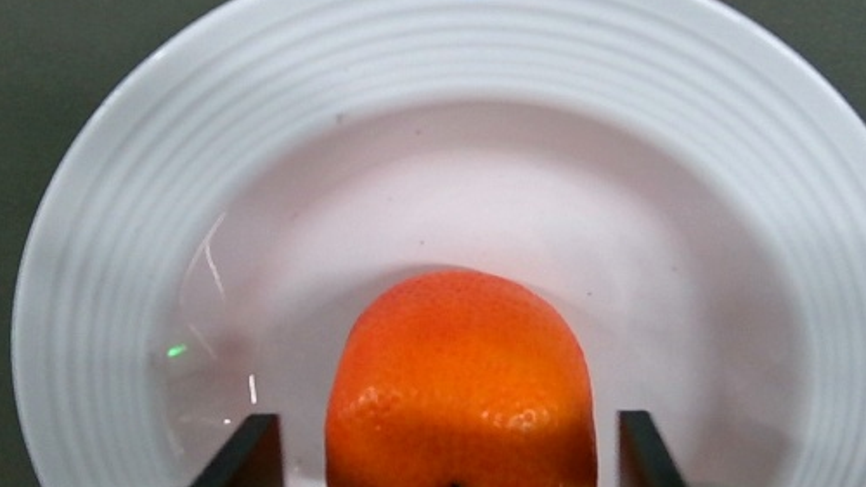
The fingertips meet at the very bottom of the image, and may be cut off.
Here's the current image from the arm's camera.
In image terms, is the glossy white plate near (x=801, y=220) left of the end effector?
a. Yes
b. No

b. No

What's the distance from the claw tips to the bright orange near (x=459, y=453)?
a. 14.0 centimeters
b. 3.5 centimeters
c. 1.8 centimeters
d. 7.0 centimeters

b. 3.5 centimeters

